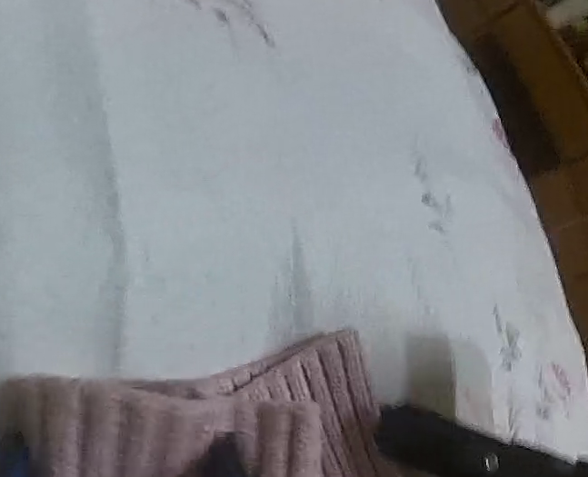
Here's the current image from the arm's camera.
Compared with the spot at column 134, row 42, the spot at column 316, row 32 is farther from the lens by 12.5 cm.
Seen from the camera, the spot at column 153, row 77 lies at a depth of 18.0 cm.
By my estimate, the spot at column 93, row 15 is 16.9 cm from the camera.
The depth at the spot at column 433, row 442 is 17.0 cm.
